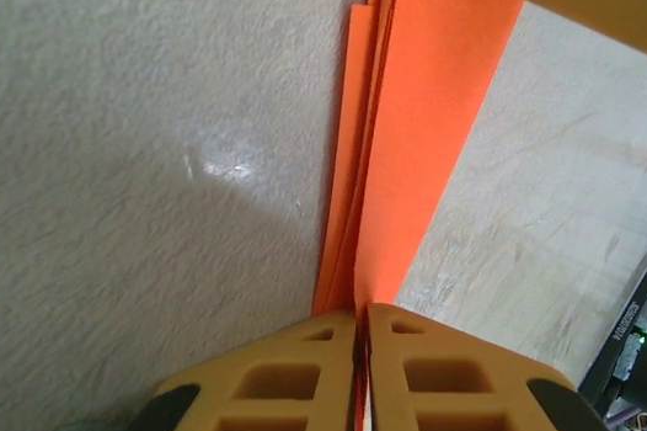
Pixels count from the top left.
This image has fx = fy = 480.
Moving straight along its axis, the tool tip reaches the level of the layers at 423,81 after 0.013 m.
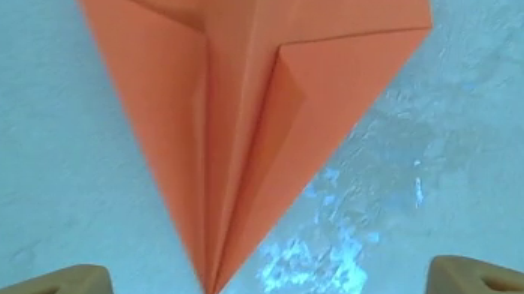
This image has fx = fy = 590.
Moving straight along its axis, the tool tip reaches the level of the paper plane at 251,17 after 0.112 m.
